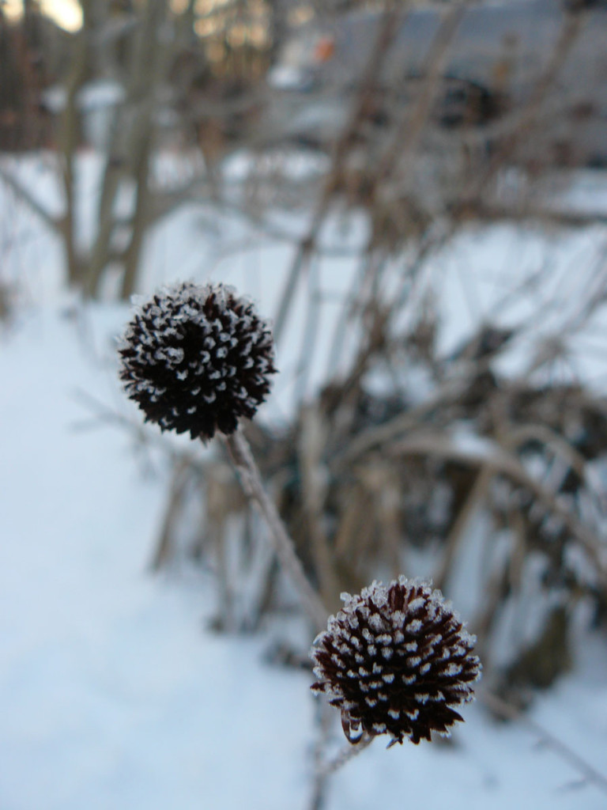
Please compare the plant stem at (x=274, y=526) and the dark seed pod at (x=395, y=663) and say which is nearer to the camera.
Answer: the dark seed pod
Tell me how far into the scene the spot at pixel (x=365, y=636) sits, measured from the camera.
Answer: ~9.1cm
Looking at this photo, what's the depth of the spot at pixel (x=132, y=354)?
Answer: ~10.3cm
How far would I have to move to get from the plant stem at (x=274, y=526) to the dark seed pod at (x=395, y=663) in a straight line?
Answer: ~3.0cm
